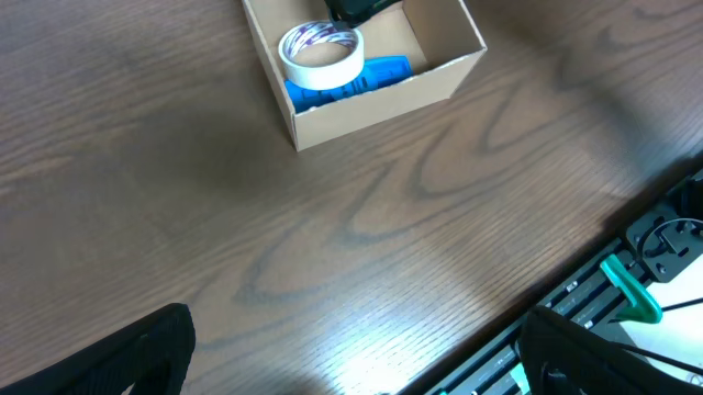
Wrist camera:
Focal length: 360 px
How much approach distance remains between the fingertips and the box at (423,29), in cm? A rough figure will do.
Around 39cm to go.

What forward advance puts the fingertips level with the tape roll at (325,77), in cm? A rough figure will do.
31cm ahead.

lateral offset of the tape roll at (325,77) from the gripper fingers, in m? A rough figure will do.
0.03m to the left.

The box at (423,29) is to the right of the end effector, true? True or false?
true

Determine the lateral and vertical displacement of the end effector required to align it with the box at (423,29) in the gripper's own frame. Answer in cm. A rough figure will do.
The gripper should go 8cm to the right and 7cm up.

